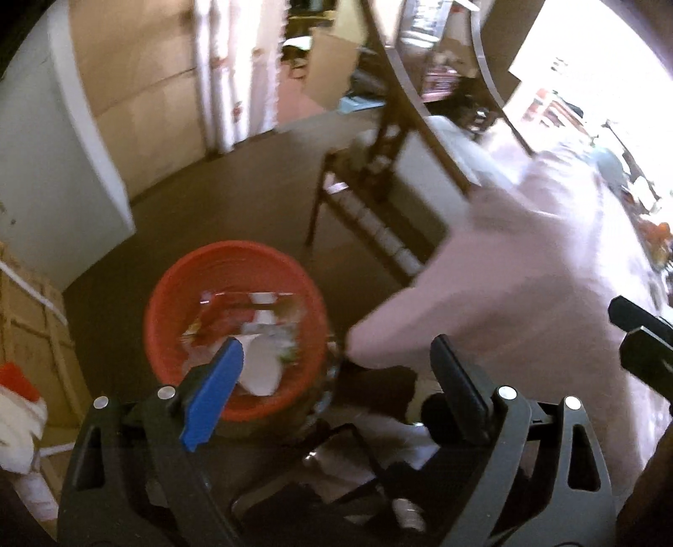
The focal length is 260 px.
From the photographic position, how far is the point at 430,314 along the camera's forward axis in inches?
9.22

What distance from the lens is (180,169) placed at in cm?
116.3

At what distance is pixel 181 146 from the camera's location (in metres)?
1.102

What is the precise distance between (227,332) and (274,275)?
0.368ft

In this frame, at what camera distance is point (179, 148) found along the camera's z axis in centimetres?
109.9

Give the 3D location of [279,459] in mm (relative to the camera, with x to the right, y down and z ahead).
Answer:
(-175, 576, 612)

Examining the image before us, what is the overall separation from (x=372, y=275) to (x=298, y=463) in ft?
2.381

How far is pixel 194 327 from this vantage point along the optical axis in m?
0.317

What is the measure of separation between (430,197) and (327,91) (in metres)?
1.737

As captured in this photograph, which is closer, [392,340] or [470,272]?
[470,272]

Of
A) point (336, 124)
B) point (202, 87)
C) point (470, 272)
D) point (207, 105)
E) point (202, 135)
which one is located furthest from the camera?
point (336, 124)

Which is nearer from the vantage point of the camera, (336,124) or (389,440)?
(389,440)

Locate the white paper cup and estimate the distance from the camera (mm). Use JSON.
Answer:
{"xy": [261, 370], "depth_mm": 303}

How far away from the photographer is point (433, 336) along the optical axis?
9.11 inches

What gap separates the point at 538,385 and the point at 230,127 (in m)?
1.615

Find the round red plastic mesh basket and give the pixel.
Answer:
[236, 294]

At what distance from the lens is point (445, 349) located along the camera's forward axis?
0.098 metres

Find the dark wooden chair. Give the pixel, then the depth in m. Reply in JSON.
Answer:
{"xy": [378, 168], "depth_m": 0.533}

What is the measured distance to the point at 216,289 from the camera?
13.60 inches

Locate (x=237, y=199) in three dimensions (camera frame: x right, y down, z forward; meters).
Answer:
(-0.460, -0.321, 1.099)
